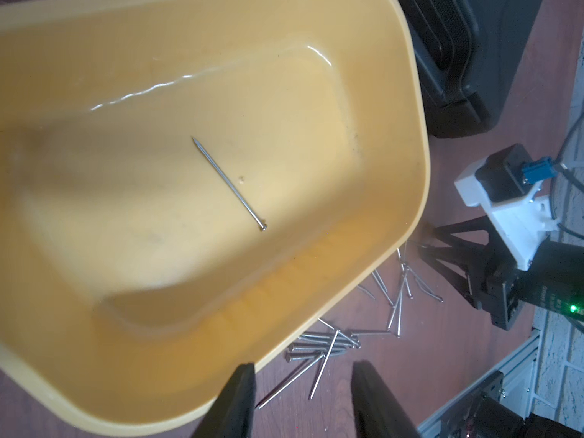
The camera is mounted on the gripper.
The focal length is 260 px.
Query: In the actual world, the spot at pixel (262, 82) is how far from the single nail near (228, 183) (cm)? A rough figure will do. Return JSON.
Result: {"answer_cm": 7}
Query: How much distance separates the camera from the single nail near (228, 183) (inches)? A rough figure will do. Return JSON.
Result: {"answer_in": 7}
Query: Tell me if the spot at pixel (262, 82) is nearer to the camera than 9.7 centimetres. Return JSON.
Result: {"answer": false}
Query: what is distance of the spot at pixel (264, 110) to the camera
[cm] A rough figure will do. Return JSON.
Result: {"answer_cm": 19}
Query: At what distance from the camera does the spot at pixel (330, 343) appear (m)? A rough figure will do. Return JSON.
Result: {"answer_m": 0.25}
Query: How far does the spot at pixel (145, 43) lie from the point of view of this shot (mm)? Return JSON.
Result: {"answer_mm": 122}
